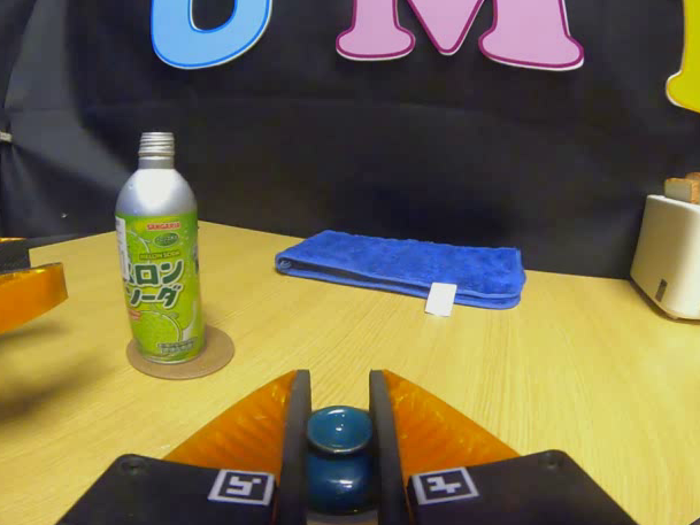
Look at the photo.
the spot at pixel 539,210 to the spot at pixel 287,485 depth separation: 49 cm
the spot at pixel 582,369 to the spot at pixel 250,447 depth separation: 20 cm
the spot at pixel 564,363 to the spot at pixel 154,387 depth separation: 6 cm
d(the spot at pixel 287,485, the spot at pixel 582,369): 33 cm
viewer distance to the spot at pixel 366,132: 59 cm
